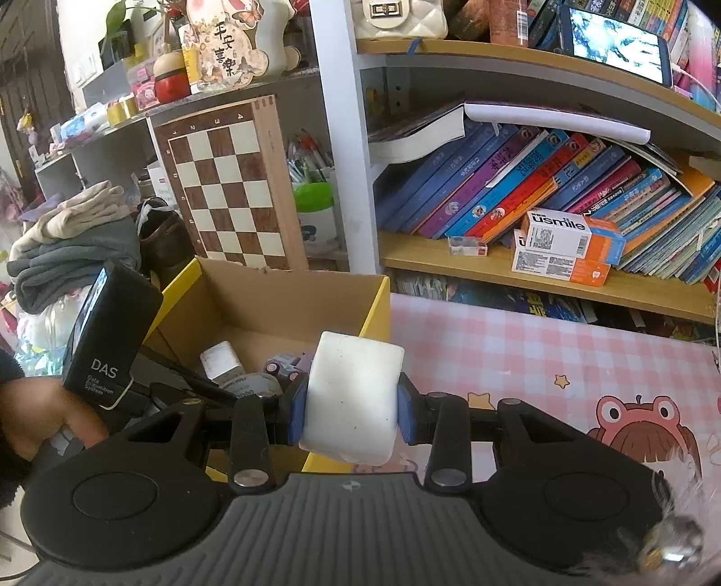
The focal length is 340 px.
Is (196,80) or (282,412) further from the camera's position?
(196,80)

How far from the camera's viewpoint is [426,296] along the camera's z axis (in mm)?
508

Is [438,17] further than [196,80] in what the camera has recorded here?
No

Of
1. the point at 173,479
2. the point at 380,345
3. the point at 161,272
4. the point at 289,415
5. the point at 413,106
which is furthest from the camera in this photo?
the point at 413,106

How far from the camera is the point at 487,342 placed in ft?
1.262

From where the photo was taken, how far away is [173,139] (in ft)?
1.010

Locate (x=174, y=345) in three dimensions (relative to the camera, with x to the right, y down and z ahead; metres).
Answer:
(-0.205, 0.052, 0.356)

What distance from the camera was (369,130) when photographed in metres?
0.450

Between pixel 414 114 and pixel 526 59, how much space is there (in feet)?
0.708

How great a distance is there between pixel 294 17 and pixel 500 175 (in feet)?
1.148

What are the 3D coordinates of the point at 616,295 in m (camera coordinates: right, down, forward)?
(0.375, -0.008, 0.361)

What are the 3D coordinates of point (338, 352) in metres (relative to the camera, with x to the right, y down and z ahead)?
(-0.004, 0.020, 0.130)

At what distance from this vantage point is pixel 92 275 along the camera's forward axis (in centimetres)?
36.3

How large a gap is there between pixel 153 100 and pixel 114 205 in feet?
0.774

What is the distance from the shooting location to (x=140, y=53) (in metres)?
0.588

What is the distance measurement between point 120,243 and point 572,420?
0.598 metres

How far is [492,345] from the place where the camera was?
15.00 inches

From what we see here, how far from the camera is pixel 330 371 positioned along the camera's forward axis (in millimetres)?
125

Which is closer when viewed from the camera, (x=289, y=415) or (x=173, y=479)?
(x=173, y=479)

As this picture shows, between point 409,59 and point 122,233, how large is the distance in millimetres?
473

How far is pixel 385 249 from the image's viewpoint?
1.598 ft

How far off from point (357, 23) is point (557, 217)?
33.7 cm

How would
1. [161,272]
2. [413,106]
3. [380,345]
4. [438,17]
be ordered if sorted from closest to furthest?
[380,345] → [438,17] → [161,272] → [413,106]
